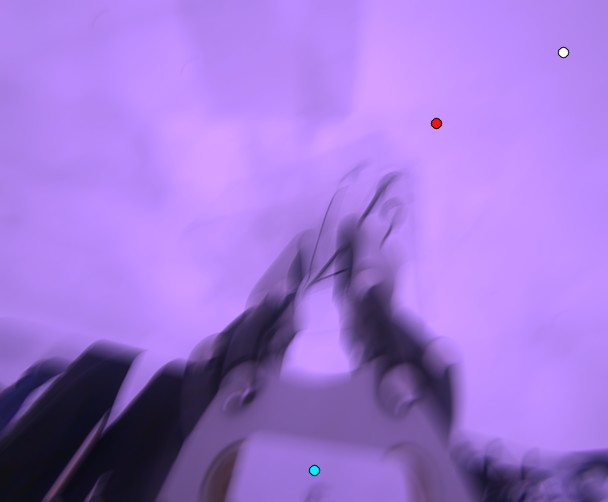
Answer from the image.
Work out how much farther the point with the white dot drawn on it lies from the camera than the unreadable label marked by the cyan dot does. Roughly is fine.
33 mm

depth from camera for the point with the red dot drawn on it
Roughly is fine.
95 mm

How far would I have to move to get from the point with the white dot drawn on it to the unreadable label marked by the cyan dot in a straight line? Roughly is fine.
156 mm

